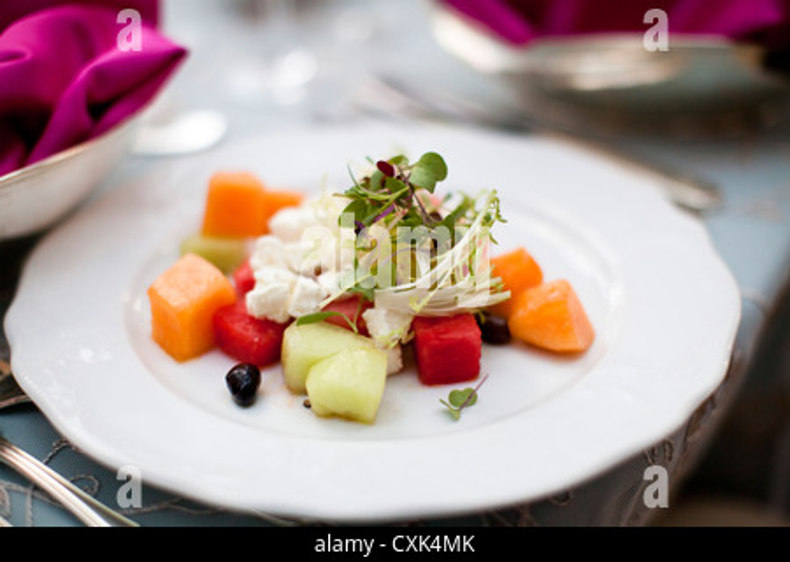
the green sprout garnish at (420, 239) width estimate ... 66 mm
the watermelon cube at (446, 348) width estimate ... 23 mm
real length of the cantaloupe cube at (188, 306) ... 36 mm
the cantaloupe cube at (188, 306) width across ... 24 mm
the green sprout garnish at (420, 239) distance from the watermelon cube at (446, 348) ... 42 mm
